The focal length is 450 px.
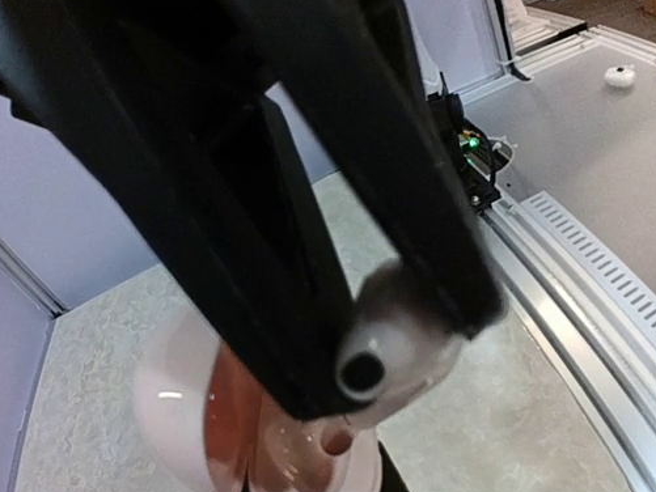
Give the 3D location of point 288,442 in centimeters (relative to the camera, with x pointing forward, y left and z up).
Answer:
(6.5, 0.6, -3.1)

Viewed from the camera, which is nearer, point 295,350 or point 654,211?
point 295,350

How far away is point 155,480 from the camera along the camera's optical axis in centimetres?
42.1

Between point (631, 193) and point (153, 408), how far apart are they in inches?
21.70

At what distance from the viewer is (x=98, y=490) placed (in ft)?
1.42

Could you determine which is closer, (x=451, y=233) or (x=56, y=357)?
(x=451, y=233)

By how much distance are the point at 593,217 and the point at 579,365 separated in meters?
0.19

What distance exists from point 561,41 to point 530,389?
29.68 inches

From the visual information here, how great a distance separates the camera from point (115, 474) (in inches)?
17.50

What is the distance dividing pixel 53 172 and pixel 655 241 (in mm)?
878

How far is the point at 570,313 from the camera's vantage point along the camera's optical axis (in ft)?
1.25

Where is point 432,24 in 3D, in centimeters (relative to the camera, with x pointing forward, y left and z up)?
(67.7, -18.0, 37.3)

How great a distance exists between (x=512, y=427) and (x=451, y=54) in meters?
0.62

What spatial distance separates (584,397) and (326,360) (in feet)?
1.20

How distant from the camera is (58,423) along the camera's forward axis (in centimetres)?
54.4

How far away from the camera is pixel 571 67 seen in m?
0.68

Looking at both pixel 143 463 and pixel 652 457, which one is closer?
pixel 652 457

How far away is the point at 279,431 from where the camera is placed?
0.215 ft

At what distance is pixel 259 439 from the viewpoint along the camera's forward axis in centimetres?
6.5

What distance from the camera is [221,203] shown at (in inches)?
2.02

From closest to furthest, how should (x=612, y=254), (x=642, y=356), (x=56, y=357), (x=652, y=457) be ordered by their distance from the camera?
(x=652, y=457)
(x=642, y=356)
(x=612, y=254)
(x=56, y=357)

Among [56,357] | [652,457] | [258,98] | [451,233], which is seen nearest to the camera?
[451,233]

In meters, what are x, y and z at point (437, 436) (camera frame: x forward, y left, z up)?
(0.355, -0.096, -0.165)
